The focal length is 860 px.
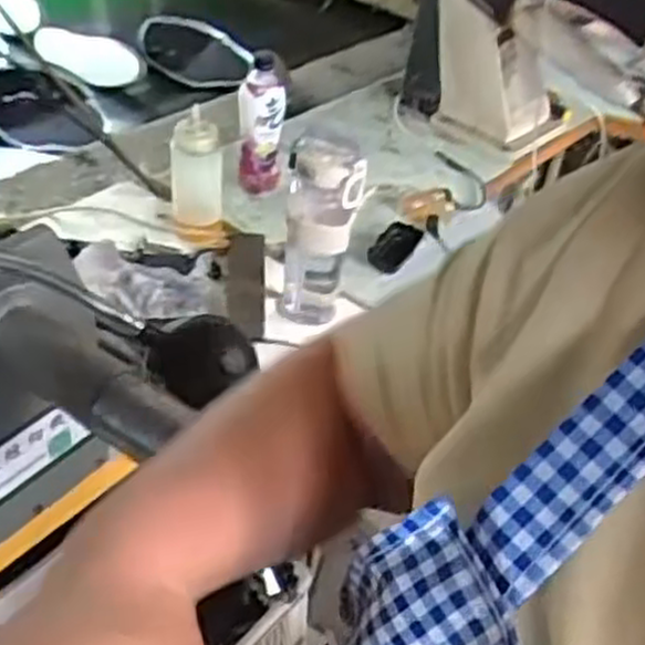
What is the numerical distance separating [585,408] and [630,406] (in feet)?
0.038

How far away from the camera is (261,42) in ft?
7.483

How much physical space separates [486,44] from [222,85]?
0.698 meters

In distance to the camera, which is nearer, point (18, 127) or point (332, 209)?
point (332, 209)

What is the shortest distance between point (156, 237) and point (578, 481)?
1.114 meters

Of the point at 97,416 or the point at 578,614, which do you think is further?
the point at 97,416

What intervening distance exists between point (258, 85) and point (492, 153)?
1.642 ft

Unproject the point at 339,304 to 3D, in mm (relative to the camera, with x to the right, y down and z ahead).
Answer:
(23, -24, 1183)

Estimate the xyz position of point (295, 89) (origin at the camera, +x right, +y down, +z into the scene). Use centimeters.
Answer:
(-5.8, -51.7, 192.6)

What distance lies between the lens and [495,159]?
59.99 inches

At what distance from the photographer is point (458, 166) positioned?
1522 millimetres

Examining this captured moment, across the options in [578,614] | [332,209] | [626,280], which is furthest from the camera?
[332,209]

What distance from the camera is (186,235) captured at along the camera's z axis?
4.209 feet

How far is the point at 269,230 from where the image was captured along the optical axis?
1268 millimetres

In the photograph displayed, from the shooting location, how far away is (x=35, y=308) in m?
0.663

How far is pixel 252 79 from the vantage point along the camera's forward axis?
49.91 inches

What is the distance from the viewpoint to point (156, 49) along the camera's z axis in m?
2.082

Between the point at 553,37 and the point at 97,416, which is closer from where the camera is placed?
the point at 97,416

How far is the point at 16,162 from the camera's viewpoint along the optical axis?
5.565 feet

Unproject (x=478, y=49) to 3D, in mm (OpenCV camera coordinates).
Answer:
(287, -502, 1591)

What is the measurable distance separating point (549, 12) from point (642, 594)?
132.1 centimetres

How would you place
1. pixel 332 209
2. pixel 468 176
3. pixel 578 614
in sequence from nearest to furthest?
pixel 578 614
pixel 332 209
pixel 468 176

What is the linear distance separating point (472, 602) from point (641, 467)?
0.204ft
